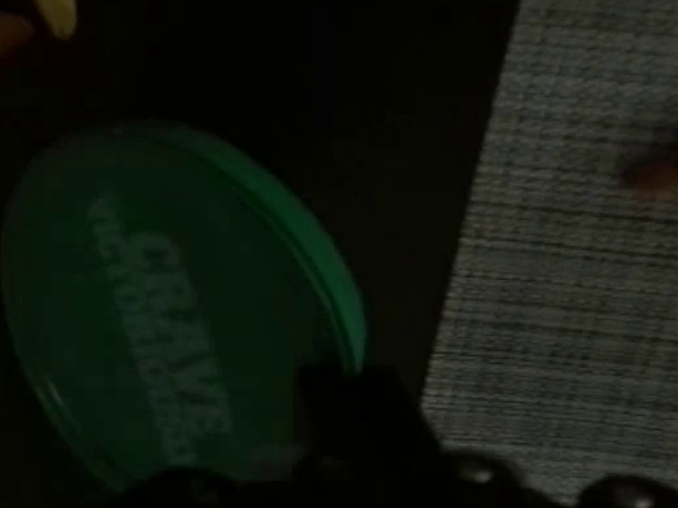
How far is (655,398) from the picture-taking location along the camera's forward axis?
30.4cm

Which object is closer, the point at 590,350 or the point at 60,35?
the point at 60,35

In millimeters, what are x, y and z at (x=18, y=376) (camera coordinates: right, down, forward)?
(-104, 40, 296)

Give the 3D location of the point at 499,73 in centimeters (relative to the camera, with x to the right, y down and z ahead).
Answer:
(4.0, -4.6, 25.9)

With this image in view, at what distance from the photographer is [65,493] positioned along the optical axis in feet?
1.05

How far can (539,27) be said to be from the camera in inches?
10.02

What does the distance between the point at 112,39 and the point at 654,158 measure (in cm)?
14.6

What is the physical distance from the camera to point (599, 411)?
306mm

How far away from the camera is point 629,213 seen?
10.92 inches

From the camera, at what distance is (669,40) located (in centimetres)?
25.7

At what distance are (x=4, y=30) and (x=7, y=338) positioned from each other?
9.9cm

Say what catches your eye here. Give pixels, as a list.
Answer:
- green lid (156, 287)

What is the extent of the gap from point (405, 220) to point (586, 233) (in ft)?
0.16

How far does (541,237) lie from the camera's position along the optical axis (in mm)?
280

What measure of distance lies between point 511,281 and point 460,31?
0.07 metres

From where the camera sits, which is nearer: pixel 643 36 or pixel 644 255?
pixel 643 36

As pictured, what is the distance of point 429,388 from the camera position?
301 millimetres
